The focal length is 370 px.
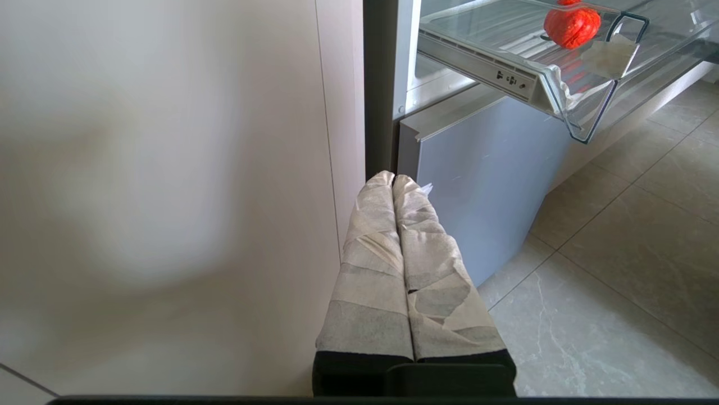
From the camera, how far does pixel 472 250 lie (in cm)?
94.9

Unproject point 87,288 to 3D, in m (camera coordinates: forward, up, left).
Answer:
(0.424, -0.096, 0.311)

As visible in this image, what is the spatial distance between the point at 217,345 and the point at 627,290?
1.300 metres

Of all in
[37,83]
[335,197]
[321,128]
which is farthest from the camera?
[335,197]

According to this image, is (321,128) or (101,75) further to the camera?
(321,128)

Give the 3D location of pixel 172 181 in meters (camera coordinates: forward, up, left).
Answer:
(0.413, 0.027, 0.207)

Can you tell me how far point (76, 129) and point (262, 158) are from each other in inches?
7.66

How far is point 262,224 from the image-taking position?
54.5 cm

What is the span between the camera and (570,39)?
0.571 m

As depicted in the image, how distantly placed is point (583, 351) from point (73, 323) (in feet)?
4.103

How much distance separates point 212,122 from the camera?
0.402m

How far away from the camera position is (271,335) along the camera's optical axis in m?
0.741

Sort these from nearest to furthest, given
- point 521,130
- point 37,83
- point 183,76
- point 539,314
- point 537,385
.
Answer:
1. point 37,83
2. point 183,76
3. point 521,130
4. point 537,385
5. point 539,314

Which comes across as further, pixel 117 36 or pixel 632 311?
pixel 632 311

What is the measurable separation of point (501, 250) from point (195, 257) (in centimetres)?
91.8

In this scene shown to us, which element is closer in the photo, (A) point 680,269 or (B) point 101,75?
(B) point 101,75

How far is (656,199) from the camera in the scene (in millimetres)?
1511

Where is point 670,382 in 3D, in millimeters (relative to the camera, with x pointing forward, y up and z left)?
(1045, -503, -889)

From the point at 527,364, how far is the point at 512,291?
0.789 ft

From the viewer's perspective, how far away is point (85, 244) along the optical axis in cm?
39.3

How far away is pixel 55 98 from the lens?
303 mm

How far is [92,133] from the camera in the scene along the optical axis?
1.101 feet

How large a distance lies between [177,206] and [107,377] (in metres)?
0.297
